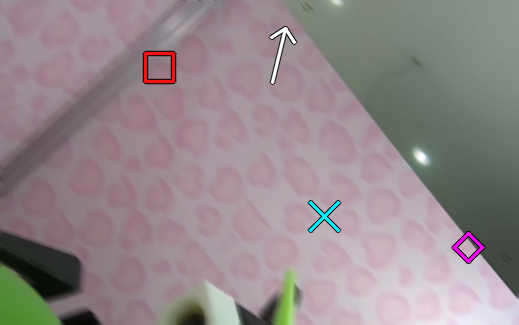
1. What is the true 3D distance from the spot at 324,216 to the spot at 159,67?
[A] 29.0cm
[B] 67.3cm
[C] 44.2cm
C
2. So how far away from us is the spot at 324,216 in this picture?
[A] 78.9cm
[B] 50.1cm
A
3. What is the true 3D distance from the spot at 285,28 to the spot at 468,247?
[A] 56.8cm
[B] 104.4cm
A
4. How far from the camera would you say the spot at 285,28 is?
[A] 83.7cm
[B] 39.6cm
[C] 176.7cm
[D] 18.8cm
A
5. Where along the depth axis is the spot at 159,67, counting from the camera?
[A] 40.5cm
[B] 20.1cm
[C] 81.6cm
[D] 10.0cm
C
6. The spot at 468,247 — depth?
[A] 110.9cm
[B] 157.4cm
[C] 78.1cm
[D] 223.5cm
C
